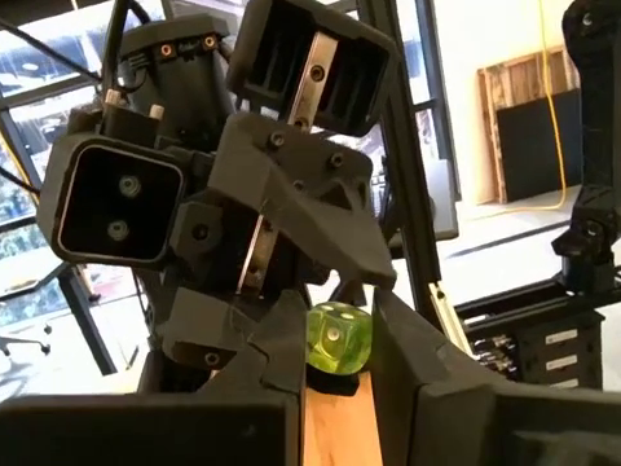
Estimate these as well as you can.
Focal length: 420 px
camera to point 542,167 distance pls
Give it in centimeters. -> It's 370.3 cm away.
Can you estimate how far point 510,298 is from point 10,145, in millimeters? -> Approximately 3560 mm.
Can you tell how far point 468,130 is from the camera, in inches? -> 142.4 in, roughly.
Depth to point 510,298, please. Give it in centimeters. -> About 67.8 cm.
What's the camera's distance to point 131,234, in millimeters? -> I'd say 157 mm.
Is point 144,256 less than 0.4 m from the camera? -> yes
